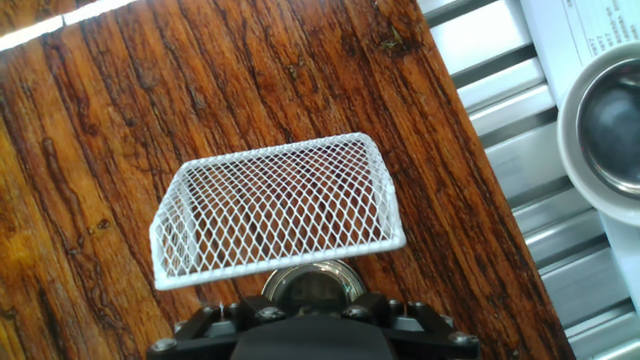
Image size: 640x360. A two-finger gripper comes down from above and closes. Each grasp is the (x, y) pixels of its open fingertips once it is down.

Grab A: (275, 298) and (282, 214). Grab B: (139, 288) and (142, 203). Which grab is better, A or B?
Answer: A

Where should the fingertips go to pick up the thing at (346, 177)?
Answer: [[242, 297], [274, 223]]

